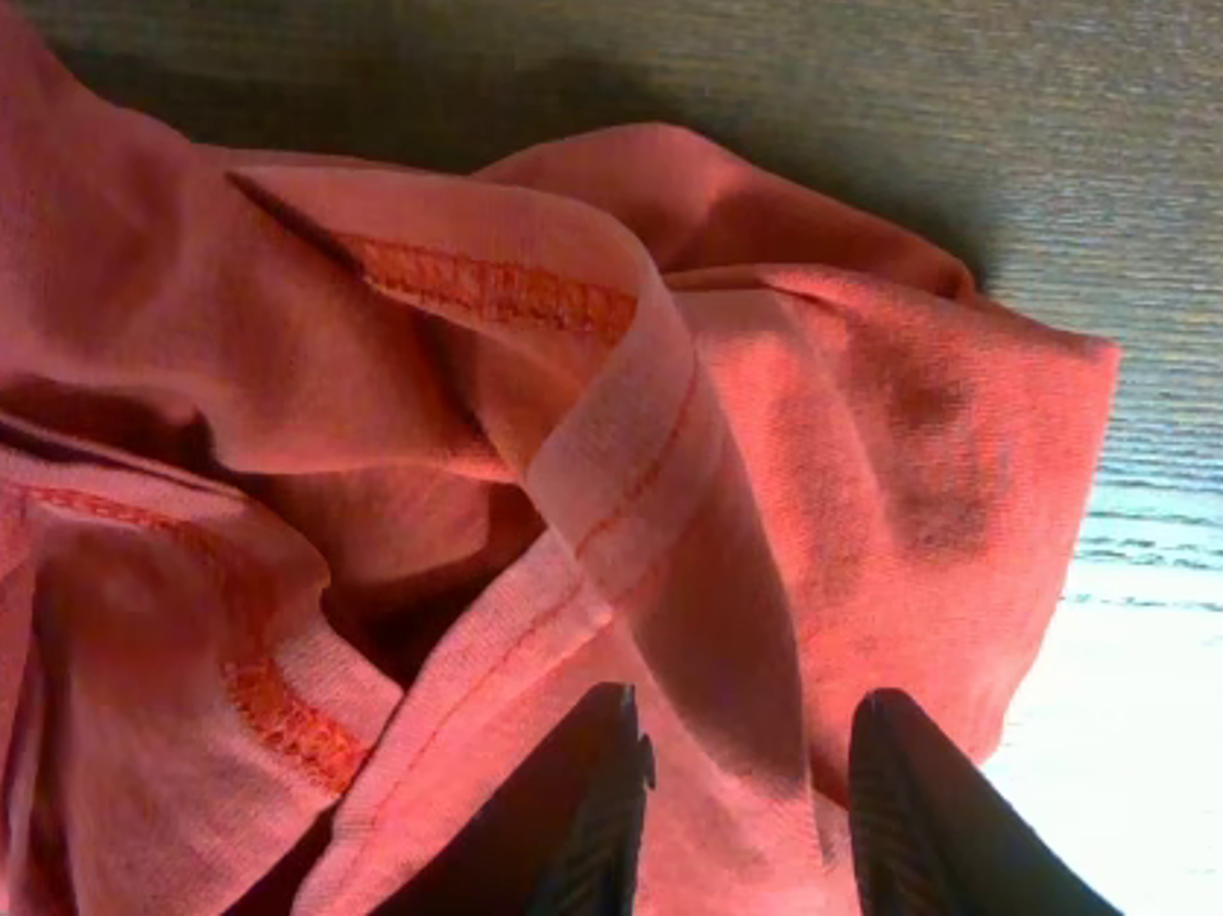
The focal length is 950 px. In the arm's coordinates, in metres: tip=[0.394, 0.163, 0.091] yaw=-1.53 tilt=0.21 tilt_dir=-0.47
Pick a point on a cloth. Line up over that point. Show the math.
Cloth: at (337, 452)
Going straight down, the gripper lands at: (693, 442)
Offset right in the picture ≈ -0.046 m
Offset up in the picture ≈ 0.021 m
Picture right, in the arm's axes = (cos(yaw), sin(yaw)) = (cos(-1.53), sin(-1.53)) = (0.041, -0.999)
Picture up, in the arm's axes = (-sin(yaw), cos(yaw)) = (0.999, 0.041)
Move = offset right × picture right + offset up × picture up = -0.046 × (0.041, -0.999) + 0.021 × (0.999, 0.041) = (0.019, 0.047) m
New position = tip + move = (0.394, 0.163) + (0.019, 0.047) = (0.413, 0.210) m
Distance to move = √(0.019² + 0.047²) = 0.051 m
Lined up before moving (within 0.02 m)? 0.051 ≥ 0.02, so no
